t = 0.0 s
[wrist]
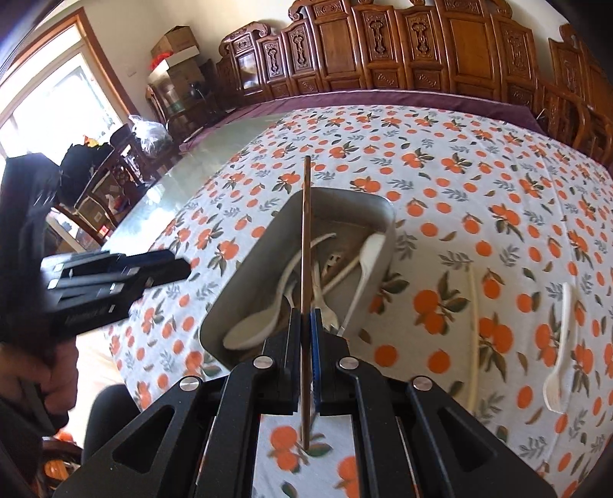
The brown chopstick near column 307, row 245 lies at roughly 0.146 m from the camera.
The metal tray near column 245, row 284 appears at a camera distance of 0.236 m.
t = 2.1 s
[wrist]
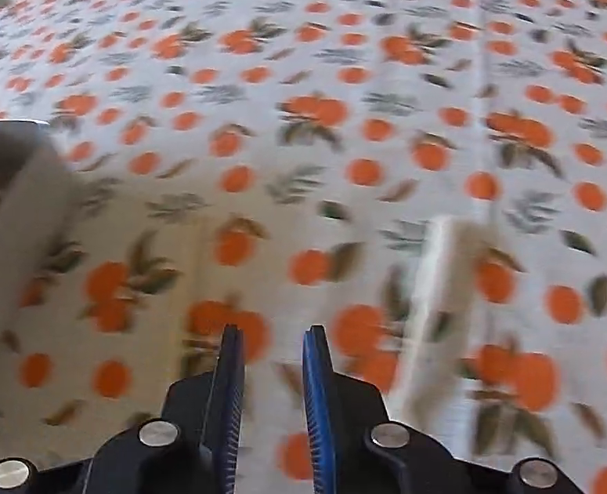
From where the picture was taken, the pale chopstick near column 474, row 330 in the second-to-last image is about 0.167 m away.
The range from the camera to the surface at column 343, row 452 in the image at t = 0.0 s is 0.144 m.
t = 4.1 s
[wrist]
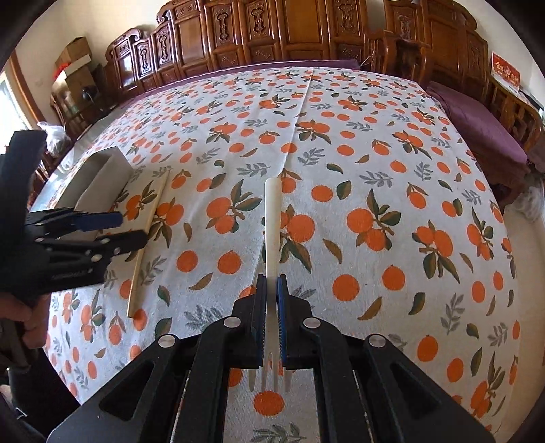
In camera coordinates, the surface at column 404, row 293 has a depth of 0.135 m.
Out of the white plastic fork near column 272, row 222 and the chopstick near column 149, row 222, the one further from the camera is the chopstick.
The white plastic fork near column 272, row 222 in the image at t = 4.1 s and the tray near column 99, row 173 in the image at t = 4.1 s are 0.269 m apart.
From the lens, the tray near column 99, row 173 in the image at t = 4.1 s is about 0.214 m away.
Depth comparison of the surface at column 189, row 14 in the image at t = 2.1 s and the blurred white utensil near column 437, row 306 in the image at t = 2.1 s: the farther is the surface at column 189, row 14 in the image at t = 2.1 s.
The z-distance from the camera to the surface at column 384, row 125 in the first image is 0.427 m.
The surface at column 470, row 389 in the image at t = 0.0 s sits 0.139 m from the camera.
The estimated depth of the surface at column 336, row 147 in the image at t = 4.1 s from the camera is 0.233 m.
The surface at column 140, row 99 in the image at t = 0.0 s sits 1.323 m from the camera.
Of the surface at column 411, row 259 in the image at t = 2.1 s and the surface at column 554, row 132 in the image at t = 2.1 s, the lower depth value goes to the surface at column 411, row 259 in the image at t = 2.1 s.
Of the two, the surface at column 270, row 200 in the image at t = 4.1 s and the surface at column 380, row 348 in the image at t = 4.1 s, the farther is the surface at column 270, row 200 in the image at t = 4.1 s.
